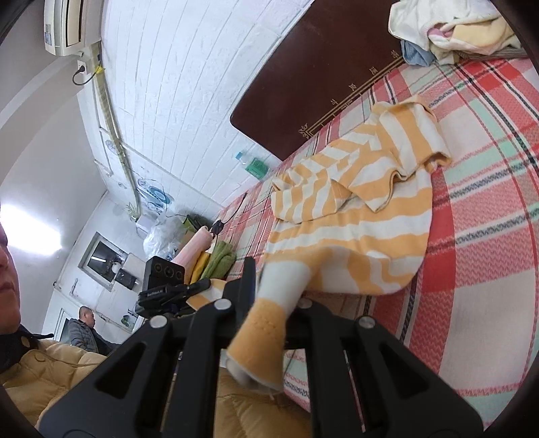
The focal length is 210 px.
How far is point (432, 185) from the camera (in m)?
0.164
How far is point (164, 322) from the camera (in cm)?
6.6
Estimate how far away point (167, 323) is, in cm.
6.6
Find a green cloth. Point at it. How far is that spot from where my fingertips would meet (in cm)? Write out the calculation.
Where the fingertips would meet: pixel (263, 269), depth ≈ 12.9 cm
Green cloth: pixel (221, 260), depth ≈ 58.1 cm
Ahead = object depth - fingertip depth = 58.1 - 12.9 = 45.2 cm
Right of the fingertips ≈ -11.7 cm
Down from the fingertips ≈ 10.4 cm
Straight-line distance = √(ahead² + right² + down²) = √(45.2² + (-11.7)² + 10.4²) = 47.8 cm
